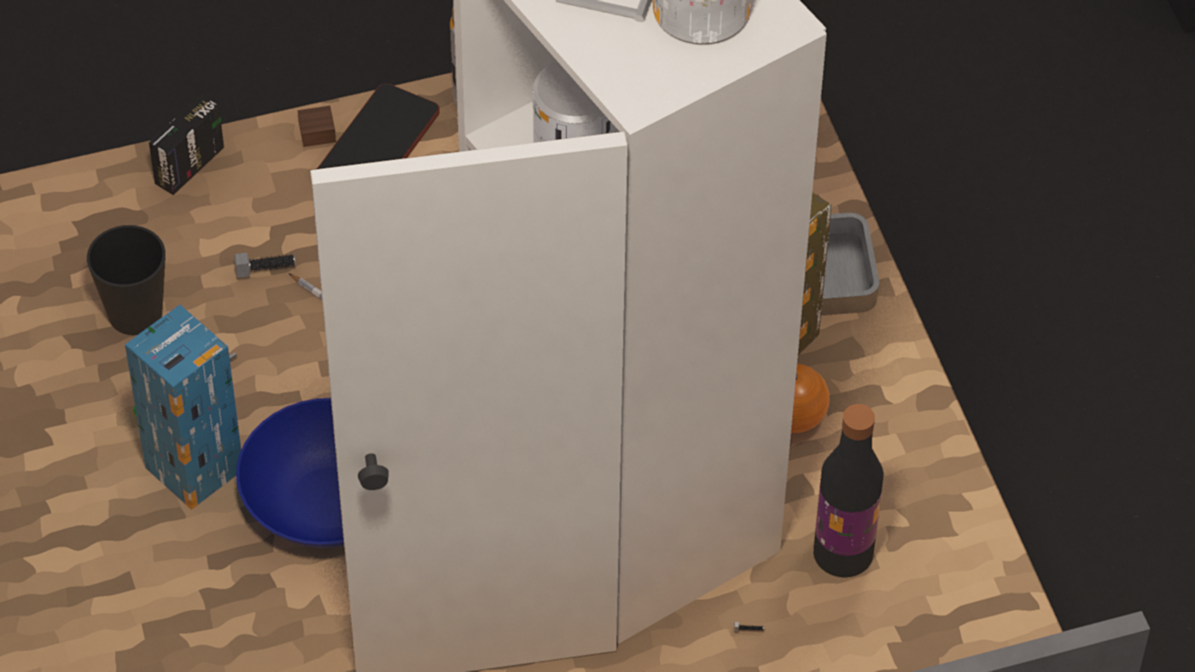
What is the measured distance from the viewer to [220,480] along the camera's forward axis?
3.523 metres

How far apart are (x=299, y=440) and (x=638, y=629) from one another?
0.402 metres

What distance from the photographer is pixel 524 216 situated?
2857 mm

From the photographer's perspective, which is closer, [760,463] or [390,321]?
[390,321]

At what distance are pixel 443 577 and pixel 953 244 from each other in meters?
1.714

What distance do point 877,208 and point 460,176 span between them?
2110 millimetres

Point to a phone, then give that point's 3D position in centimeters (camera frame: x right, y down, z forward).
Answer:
[383, 129], at (-23.1, -22.4, 380.5)

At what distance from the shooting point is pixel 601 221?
2.879m

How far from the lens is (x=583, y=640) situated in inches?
133.56

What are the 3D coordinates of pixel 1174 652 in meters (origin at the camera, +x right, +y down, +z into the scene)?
(0.725, 0.399, 4.427)

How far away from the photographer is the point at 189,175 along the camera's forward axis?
3763mm

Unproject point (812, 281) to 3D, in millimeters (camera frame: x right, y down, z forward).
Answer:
(217, -55, 3553)

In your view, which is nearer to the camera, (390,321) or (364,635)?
(390,321)

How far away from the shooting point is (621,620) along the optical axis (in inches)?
133.65

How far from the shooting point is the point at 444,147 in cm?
380.1

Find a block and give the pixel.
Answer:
[317, 126]

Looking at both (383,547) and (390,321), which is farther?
(383,547)

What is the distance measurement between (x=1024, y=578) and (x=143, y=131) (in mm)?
1872

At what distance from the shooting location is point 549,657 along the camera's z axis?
340.7cm
